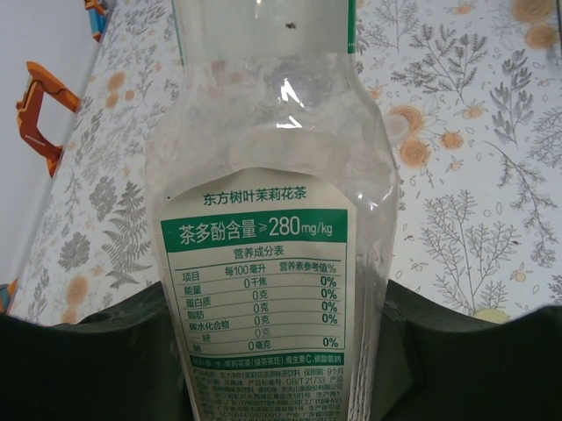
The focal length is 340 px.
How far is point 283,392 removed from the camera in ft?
0.28

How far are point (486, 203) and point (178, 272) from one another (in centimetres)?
33.5

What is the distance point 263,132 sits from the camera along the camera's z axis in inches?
2.68

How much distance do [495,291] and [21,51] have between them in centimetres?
75.4

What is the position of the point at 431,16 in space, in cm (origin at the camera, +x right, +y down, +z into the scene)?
(18.5, -23.5, 41.0)

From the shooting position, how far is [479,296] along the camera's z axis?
0.30 m

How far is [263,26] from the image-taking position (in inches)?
2.57

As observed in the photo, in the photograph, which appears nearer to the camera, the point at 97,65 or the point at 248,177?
the point at 248,177

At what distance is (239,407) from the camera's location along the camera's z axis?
8.6 cm

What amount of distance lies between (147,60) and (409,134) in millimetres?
460

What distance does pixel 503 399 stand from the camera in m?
0.04

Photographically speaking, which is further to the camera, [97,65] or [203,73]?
[97,65]

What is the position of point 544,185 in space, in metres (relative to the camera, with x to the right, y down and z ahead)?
(0.245, -0.024, 0.313)

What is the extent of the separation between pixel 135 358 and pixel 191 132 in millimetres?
45

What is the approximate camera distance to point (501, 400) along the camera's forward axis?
45mm

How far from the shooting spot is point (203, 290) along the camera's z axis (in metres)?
0.08

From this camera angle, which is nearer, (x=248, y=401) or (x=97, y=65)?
(x=248, y=401)
